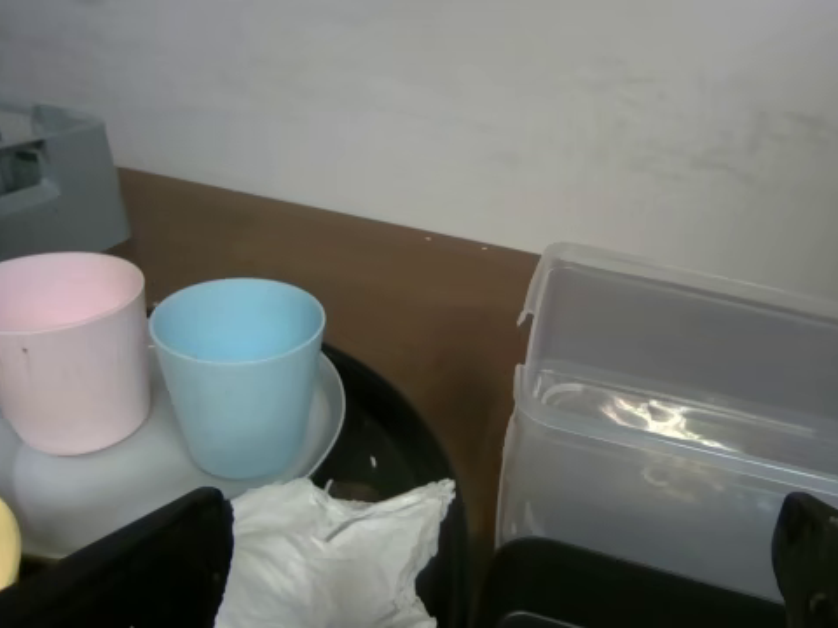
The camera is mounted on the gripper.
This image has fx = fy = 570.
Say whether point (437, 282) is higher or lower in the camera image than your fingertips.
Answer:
Higher
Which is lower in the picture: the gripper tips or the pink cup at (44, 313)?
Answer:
The gripper tips
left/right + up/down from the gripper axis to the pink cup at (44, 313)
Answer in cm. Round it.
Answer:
Left 23 cm, then down 5 cm
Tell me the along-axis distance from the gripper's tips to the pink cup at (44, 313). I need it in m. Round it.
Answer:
0.19 m
